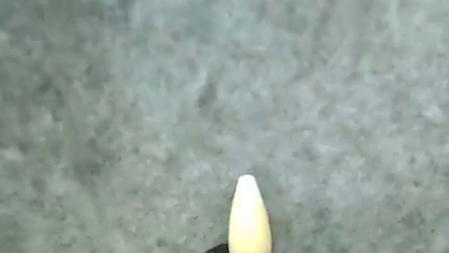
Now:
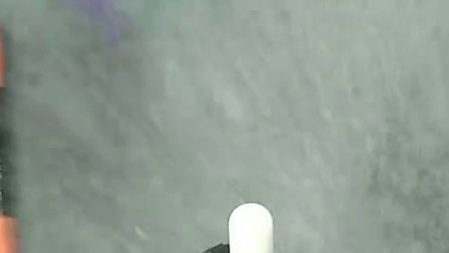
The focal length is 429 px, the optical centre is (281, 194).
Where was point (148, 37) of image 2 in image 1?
[117, 34]
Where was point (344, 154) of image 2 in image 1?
out of view
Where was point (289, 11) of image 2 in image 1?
out of view
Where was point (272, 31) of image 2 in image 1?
[433, 92]
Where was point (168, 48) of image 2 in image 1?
[164, 73]
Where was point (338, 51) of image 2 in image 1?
out of view
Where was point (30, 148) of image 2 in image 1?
out of view
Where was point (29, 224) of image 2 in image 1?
out of view
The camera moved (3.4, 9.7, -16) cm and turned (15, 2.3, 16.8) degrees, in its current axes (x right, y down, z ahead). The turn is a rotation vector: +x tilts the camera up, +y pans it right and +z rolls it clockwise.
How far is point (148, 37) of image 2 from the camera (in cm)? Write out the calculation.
Same point in image 1: (117, 34)
Lens distortion: small
Corrected for the turn = (117, 34) rotated by (-15, -2.3, -16.8) degrees = (83, 204)
Parallax in y = 204 - 37 = 167 px
Pixels from centre = 204 - 194 = 10 px
Depth = (focal length * move down - pixels from centre * move ahead) / parallax = (429 * 9.7 - 10 * (-16)) / 167 = (4161.3 - (-160)) / 167 = 4321.3 / 167 = 25.9 cm
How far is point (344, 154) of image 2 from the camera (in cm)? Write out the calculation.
Same point in image 1: out of view, so can't triangulate
Depth by eye ≈ 28.6 cm
